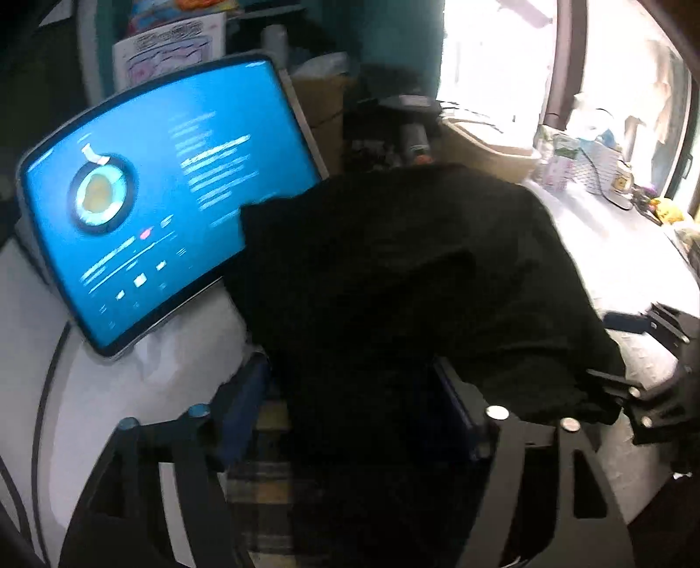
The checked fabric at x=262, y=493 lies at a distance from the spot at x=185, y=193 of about 19.0 cm.
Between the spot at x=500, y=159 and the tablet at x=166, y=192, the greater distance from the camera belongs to the spot at x=500, y=159.
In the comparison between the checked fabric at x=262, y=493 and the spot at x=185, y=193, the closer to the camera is the checked fabric at x=262, y=493.
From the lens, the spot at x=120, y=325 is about 13.9 cm away.
